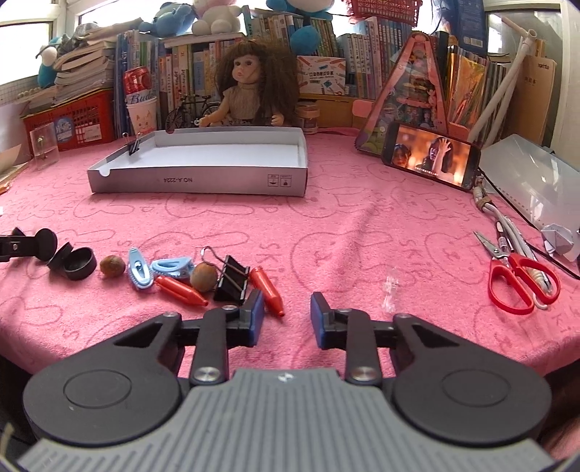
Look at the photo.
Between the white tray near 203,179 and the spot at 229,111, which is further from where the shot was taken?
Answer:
the spot at 229,111
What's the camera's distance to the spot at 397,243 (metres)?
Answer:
0.240 metres
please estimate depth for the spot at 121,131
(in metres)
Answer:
0.602 metres
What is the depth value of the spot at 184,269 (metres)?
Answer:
0.184 metres
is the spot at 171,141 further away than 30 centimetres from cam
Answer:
yes
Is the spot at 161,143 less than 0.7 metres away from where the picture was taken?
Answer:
yes
